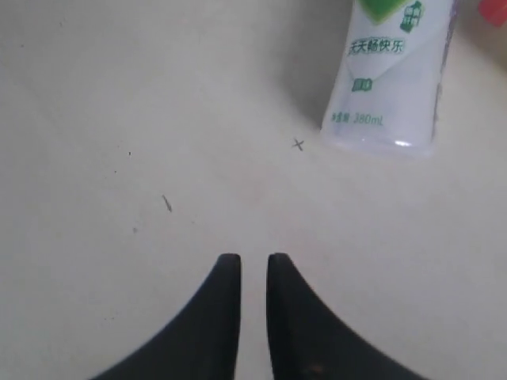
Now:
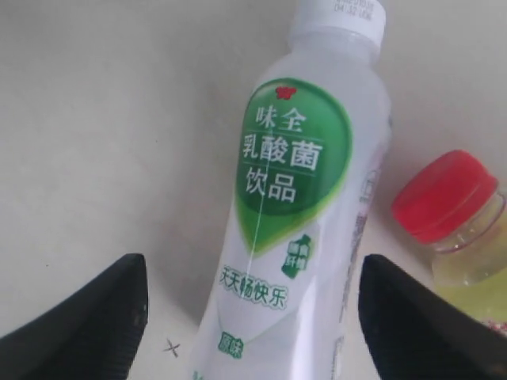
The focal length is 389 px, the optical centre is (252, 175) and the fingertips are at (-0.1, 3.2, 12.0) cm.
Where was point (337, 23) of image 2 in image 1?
out of view
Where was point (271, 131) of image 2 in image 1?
out of view
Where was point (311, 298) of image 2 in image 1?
[422, 45]
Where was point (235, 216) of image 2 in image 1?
[358, 5]
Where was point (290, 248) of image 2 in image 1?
[406, 11]
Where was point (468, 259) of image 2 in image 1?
out of view
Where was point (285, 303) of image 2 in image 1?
[403, 49]
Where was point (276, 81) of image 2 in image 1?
out of view
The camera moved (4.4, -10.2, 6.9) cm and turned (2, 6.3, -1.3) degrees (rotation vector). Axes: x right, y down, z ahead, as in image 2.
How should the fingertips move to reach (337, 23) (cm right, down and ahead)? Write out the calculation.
Same point in image 1: out of view, so can't triangulate
Depth by eye ≈ 15.1 cm
Right of the camera = (x - centre x) * depth / focal length = (337 - 252) * 15.1 / 389 = 3.3 cm
Down from the camera = (y - centre y) * depth / focal length = (23 - 175) * 15.1 / 389 = -5.9 cm
From the fingertips = (right, down, depth) - fingertips = (3.3, -5.9, 15.1) - (-0.1, 3.2, 12.0) = (3.4, -9.1, 3.1) cm
Between the fingers? no
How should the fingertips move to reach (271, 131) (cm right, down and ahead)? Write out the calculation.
Same point in image 1: out of view, so can't triangulate
Depth by eye ≈ 14.6 cm
Right of the camera = (x - centre x) * depth / focal length = (271 - 252) * 14.6 / 389 = 0.7 cm
Down from the camera = (y - centre y) * depth / focal length = (131 - 175) * 14.6 / 389 = -1.7 cm
From the fingertips = (right, down, depth) - fingertips = (0.7, -1.7, 14.6) - (-0.1, 3.2, 12.0) = (0.8, -4.9, 2.6) cm
Between the fingers? no
